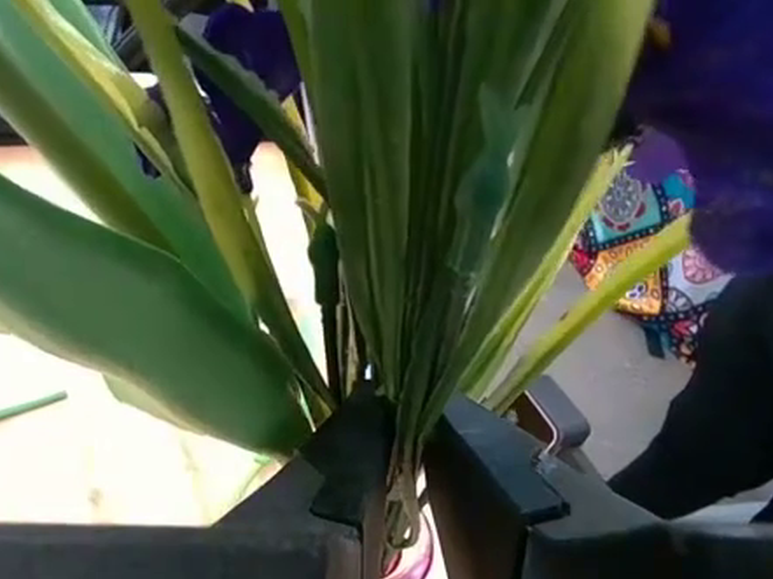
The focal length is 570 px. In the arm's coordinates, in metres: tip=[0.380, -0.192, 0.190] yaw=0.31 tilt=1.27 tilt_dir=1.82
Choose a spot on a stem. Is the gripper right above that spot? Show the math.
Stem: at (9, 411)
Going straight down, the gripper lands: below the picture
Gap right in the picture ≈ -0.165 m
Gap up in the picture ≈ 0.139 m
Picture right, in the arm's axes = (cos(yaw), sin(yaw)) = (cos(0.31), sin(0.31)) = (0.952, 0.305)
Picture up, in the arm's axes = (-sin(yaw), cos(yaw)) = (-0.305, 0.952)
Move = gap right × picture right + gap up × picture up = -0.165 × (0.952, 0.305) + 0.139 × (-0.305, 0.952) = (-0.199, 0.082) m
New position = tip + move = (0.380, -0.192) + (-0.199, 0.082) = (0.181, -0.110) m
Length of the move = √((-0.199)² + 0.082²) = 0.215 m
Lined up (within 0.02 m)? 0.215 ≥ 0.02, so no
